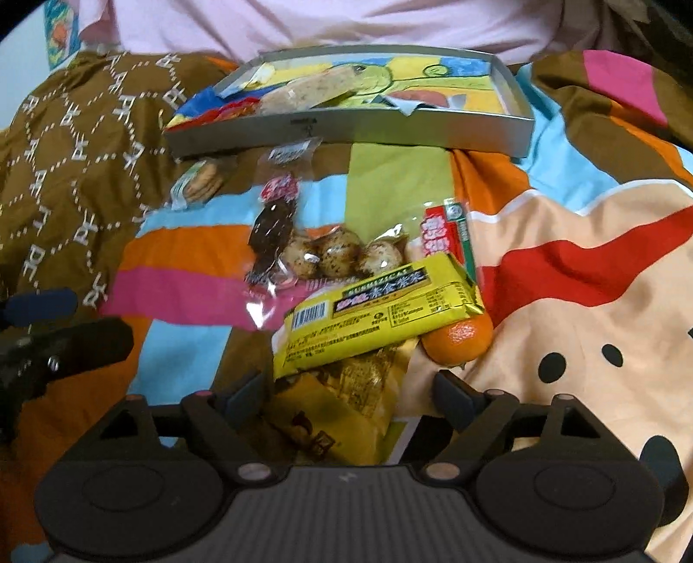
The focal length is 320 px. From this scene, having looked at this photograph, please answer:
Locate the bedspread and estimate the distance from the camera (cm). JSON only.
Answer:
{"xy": [584, 268], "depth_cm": 15.6}

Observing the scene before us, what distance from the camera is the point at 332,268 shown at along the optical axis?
0.197m

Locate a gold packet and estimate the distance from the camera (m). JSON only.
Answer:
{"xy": [343, 412], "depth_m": 0.126}

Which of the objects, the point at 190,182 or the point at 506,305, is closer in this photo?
the point at 506,305

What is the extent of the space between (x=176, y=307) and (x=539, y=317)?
0.718 feet

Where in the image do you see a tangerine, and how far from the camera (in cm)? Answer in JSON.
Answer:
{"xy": [461, 342], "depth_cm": 14.8}

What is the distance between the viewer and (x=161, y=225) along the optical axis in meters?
0.239

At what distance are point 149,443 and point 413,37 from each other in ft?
1.676

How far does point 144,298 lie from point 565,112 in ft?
1.281

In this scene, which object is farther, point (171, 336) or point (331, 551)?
point (171, 336)

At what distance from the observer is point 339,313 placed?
0.166 meters

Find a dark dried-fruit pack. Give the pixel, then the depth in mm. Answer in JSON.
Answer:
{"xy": [271, 230], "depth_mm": 207}

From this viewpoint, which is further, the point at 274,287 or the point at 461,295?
the point at 274,287

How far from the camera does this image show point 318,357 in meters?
0.150

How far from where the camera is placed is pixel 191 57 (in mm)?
291

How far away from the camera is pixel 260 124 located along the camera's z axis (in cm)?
23.6

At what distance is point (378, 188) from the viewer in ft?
0.719

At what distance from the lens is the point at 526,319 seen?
0.146 metres

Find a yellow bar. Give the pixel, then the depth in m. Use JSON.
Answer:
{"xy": [377, 312], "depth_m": 0.154}

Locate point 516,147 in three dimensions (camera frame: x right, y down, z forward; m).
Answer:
(0.129, -0.119, 0.204)

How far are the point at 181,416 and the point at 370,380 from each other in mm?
88

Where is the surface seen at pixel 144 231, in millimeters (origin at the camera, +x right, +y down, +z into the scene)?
(-185, -63, 242)

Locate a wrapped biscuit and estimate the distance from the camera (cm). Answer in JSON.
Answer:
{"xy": [197, 183], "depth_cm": 24.9}
